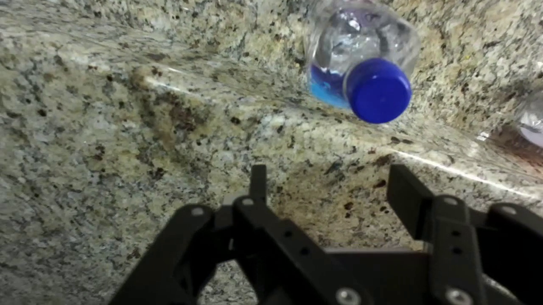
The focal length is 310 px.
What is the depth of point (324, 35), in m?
0.189
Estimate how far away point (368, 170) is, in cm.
25.3
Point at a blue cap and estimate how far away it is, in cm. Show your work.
Location: (378, 87)
Edge pixels: (363, 61), (392, 119)
Span in pixels = sqrt((392 - 363)^2 + (119 - 61)^2) = 65 px
Real span ≈ 3.5 cm
Depth = focal length * real span / span in pixels = 310 * 3.5 / 65 = 16.7 cm
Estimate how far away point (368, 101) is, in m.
0.162
